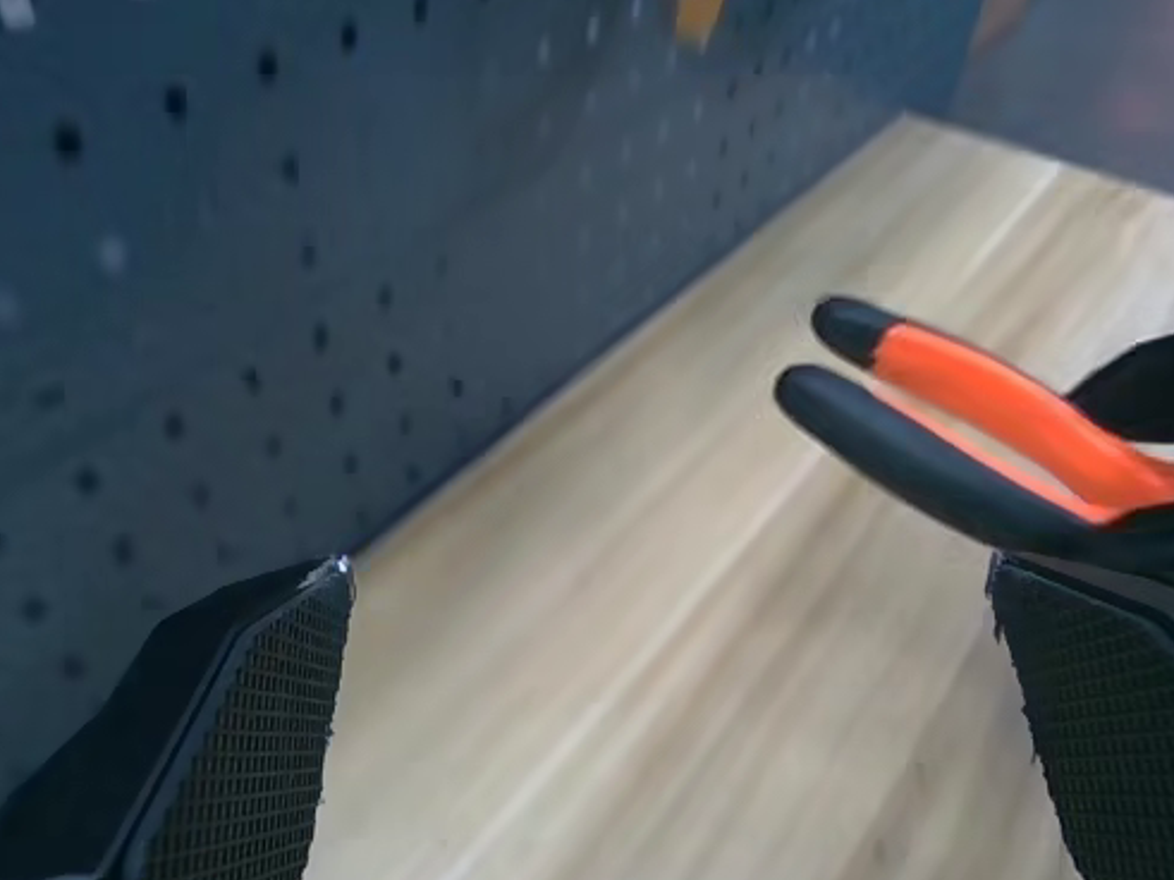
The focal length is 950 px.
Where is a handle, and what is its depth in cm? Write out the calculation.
Position in the image: (948, 374)
Opposite edges: (989, 433), (1024, 373)
Span in pixels = sqrt((1024 - 989)^2 + (433 - 373)^2) = 69 px
Real span: about 1.6 cm
Distance from the camera = focal length * real span / span in pixels = 950 * 1.6 / 69 = 22.0 cm
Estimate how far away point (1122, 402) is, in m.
0.233
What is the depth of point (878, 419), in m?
0.205
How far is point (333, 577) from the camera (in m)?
0.098
